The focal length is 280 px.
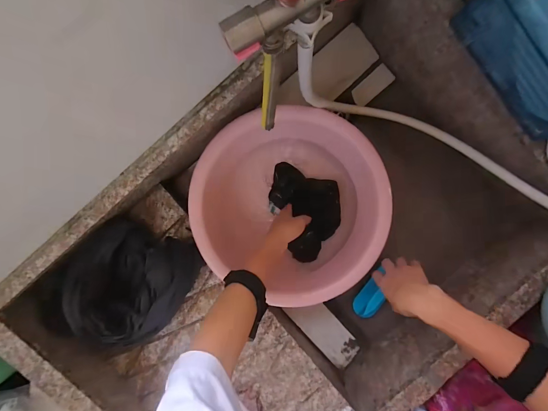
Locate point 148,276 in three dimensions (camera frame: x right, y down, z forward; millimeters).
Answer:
(-205, 117, 472)

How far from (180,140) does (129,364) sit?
0.41 metres

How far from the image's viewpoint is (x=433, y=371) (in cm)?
44.7

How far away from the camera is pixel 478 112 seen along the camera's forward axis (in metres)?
0.47

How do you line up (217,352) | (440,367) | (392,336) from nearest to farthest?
(217,352) → (440,367) → (392,336)

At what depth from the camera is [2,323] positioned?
417mm

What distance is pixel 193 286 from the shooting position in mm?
518

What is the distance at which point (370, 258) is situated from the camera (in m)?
0.51

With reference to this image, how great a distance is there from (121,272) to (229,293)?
0.25 m

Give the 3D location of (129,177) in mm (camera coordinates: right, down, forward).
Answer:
(-204, -39, 414)

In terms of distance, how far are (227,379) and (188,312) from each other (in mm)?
248

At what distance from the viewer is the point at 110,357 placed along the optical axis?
51.5 cm

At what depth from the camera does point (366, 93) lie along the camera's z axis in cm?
60.2

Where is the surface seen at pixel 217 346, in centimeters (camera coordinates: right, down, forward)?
(-6.0, 15.1, 30.0)

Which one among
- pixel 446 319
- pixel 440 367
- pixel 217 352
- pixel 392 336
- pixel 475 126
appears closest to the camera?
pixel 217 352

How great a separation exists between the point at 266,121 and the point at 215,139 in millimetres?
140

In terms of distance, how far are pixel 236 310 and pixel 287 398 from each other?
0.27 metres

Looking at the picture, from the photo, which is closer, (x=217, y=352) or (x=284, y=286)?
(x=217, y=352)

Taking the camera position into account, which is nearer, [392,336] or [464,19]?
[464,19]

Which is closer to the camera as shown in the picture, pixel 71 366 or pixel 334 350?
pixel 71 366

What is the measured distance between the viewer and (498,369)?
30.6cm

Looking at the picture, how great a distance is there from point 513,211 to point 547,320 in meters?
0.24

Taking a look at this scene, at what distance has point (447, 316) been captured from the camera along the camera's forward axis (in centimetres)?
34.4
